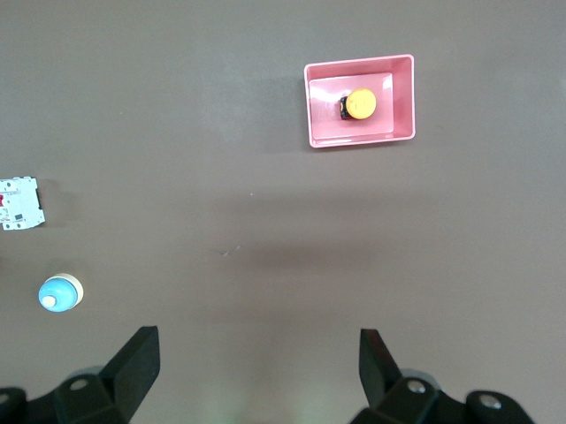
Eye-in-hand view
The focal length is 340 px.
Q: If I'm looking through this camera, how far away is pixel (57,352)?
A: 24.5in
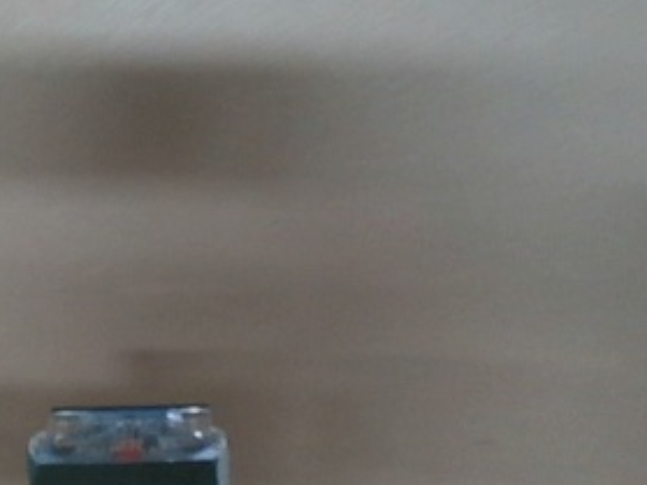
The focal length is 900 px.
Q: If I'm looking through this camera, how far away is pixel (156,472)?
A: 6.0in
